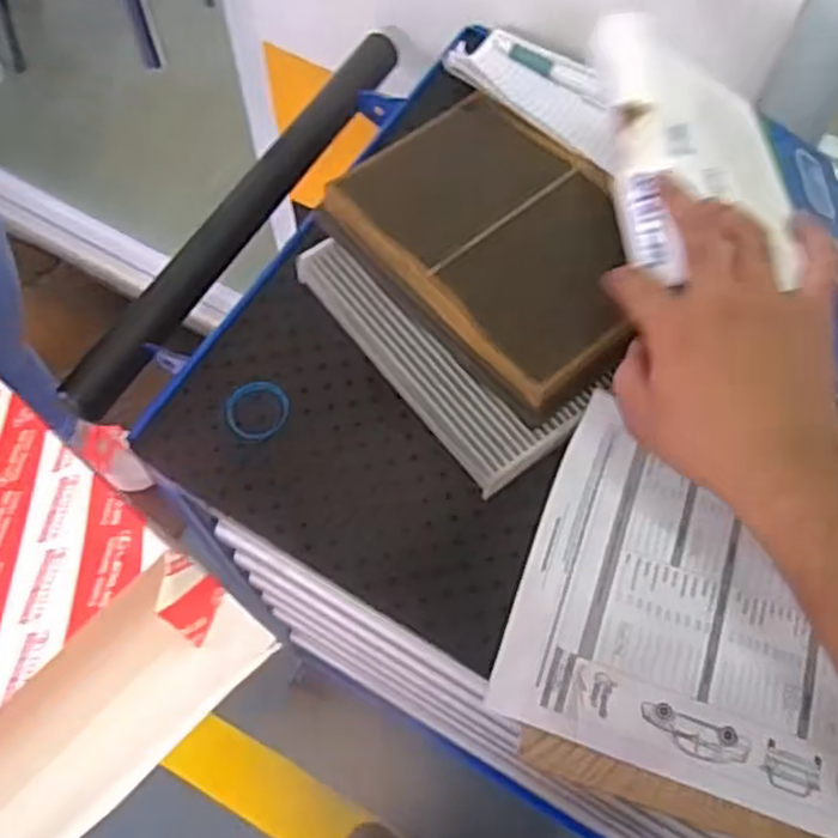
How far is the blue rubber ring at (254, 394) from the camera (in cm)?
55.3
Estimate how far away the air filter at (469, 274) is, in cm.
55.8
